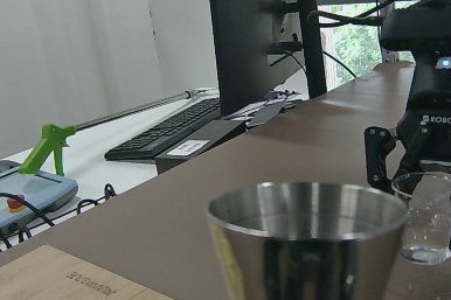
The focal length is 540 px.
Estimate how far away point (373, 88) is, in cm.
116.9
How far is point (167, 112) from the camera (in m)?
1.540
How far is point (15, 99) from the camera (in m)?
2.672
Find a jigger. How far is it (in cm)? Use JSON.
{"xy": [300, 298], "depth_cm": 21.4}
